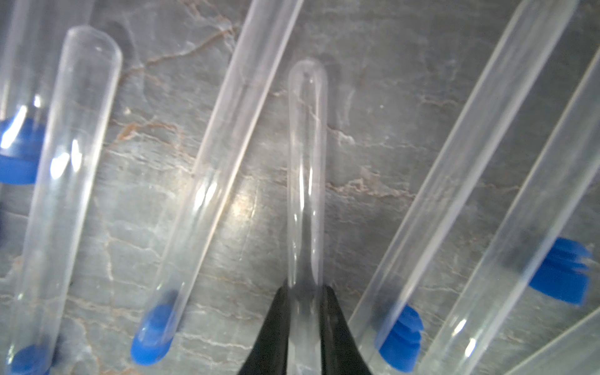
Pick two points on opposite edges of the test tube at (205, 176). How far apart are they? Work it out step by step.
True size ~ 1.6 cm
Edge pixels: (192, 171), (231, 186)
Size in pixels = sqrt((231 - 192)**2 + (186 - 171)**2) = 42 px
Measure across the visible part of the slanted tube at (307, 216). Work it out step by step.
True size ~ 1.5 cm
Edge pixels: (287, 216), (324, 216)
Size in pixels = 324 - 287 = 37 px
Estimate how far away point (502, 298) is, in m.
0.10
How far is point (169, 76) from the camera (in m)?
0.08
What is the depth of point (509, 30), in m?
0.07
